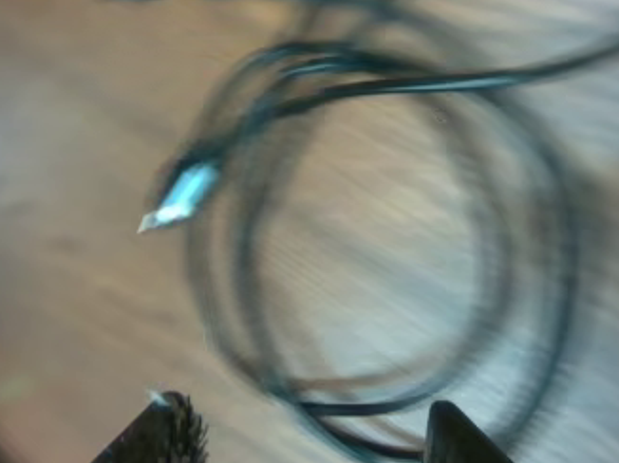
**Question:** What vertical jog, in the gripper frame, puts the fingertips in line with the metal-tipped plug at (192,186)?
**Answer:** Down 4.3cm.

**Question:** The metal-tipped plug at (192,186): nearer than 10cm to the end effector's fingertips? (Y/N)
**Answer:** N.

